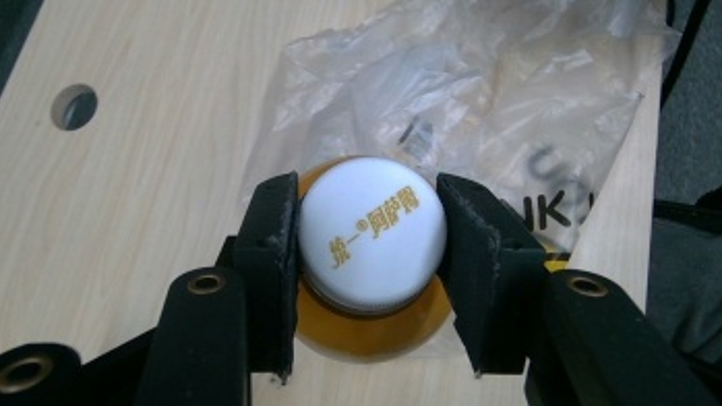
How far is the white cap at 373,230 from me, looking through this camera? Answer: It's 8.7 centimetres away.
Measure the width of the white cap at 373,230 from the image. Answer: roughly 2.9 centimetres
